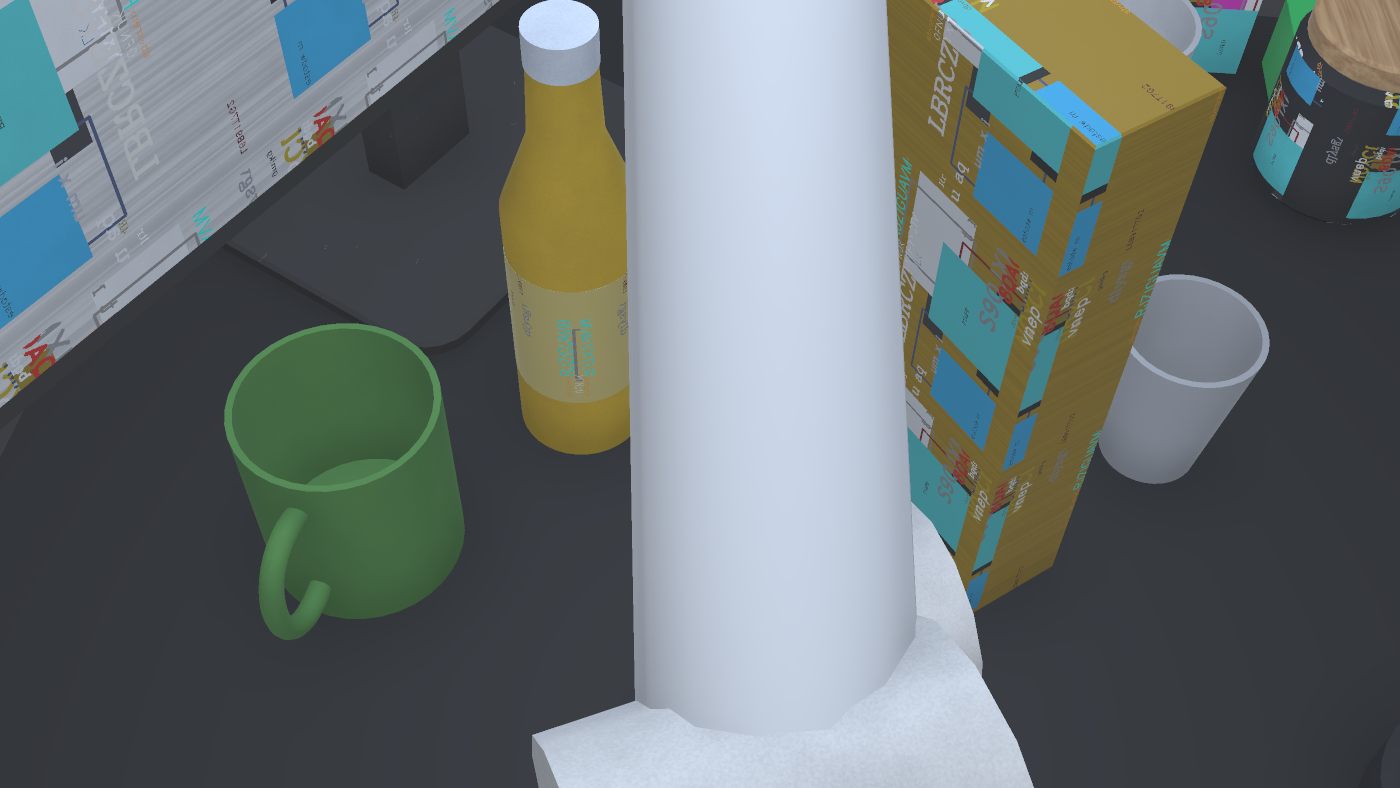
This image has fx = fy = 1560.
- the bottle at pixel (567, 240) range from camera (cm): 63.5
- the cup at pixel (1186, 347) observed depth (cm): 73.4
- pixel (254, 603) depth value (cm): 69.2
- pixel (495, 255) depth beyond pixel (701, 707) (cm): 49.2
- depth at the mug at pixel (339, 435) (cm): 71.9
